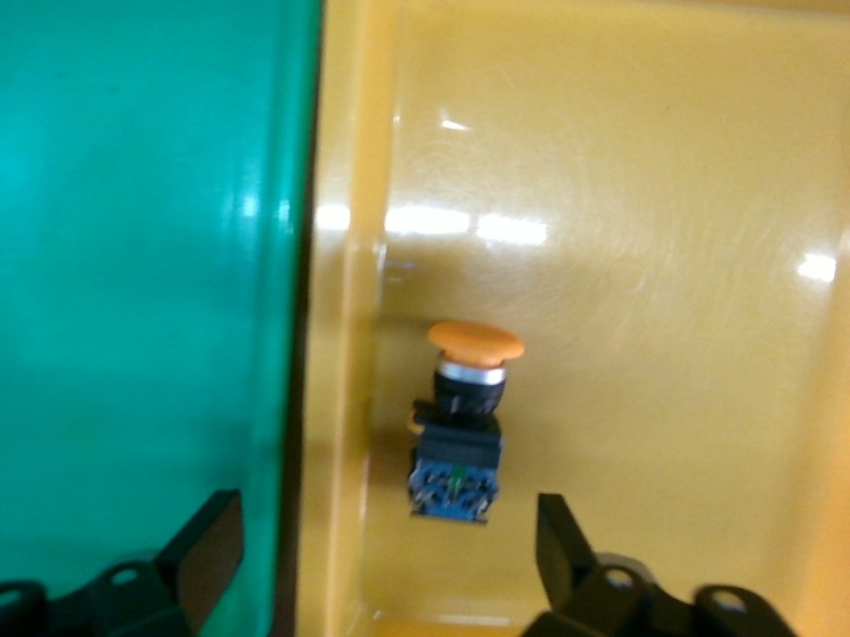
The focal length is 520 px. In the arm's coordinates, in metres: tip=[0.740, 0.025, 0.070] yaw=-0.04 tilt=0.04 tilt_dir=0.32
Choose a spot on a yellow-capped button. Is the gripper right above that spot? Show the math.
Yellow-capped button: pixel (461, 425)
Where the gripper would land: (397, 435)
Error right in the image ≈ 0.027 m
Error up in the image ≈ 0.012 m
Image right, in the arm's axes = (cos(yaw), sin(yaw)) = (cos(-0.04), sin(-0.04)) = (0.999, -0.040)
Image up, in the arm's axes = (-sin(yaw), cos(yaw)) = (0.040, 0.999)
Move = error right * image right + error up * image up = 0.027 * (0.999, -0.040) + 0.012 * (0.040, 0.999) = (0.027, 0.011) m
New position = tip + move = (0.740, 0.025) + (0.027, 0.011) = (0.767, 0.036) m
Length of the move = sqrt(0.027^2 + 0.011^2) = 0.029 m
Lined up (within 0.02 m)? 0.029 >= 0.02, so no
